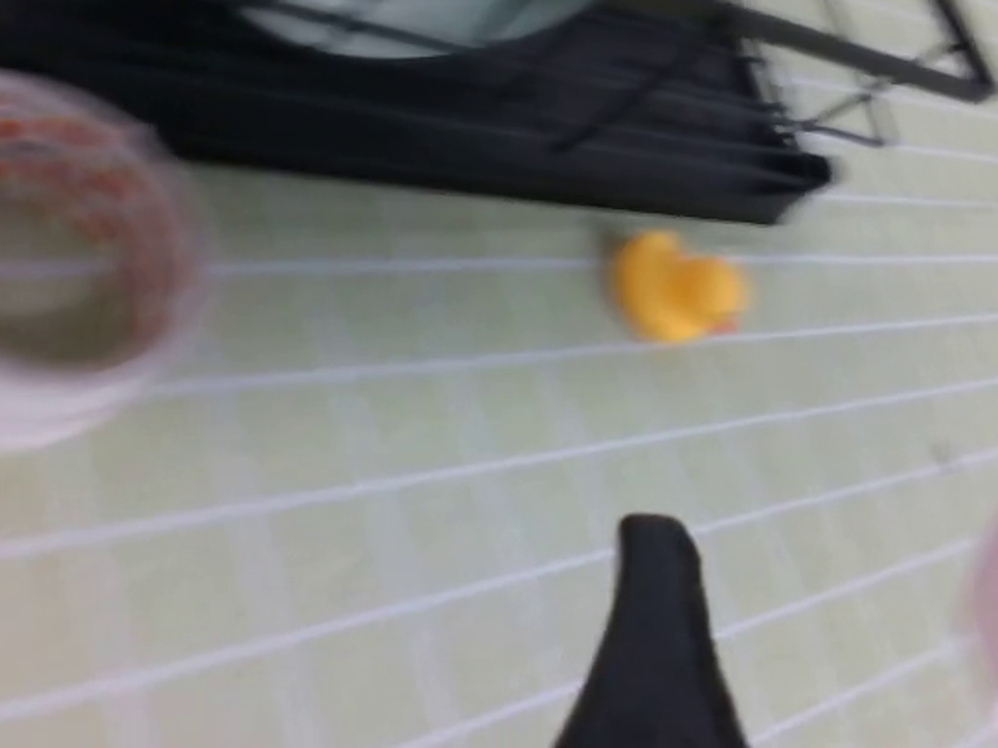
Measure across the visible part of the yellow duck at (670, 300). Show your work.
Real size ≈ 4.0 cm
Edge pixels: (651, 339), (693, 255)
Size in the image = √((693 − 651)² + (339 − 255)²) = 94 px
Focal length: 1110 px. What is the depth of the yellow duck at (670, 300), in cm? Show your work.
Distance = focal length × real size / size in the image = 1110 × 4.0 / 94 = 47.2 cm
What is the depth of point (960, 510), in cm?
59.2
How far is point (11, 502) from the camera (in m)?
0.292
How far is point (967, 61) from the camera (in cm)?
51.4
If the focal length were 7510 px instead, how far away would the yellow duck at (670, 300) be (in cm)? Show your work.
Distance = focal length × real size / size in the image = 7510 × 4.0 / 94 = 319.6 cm
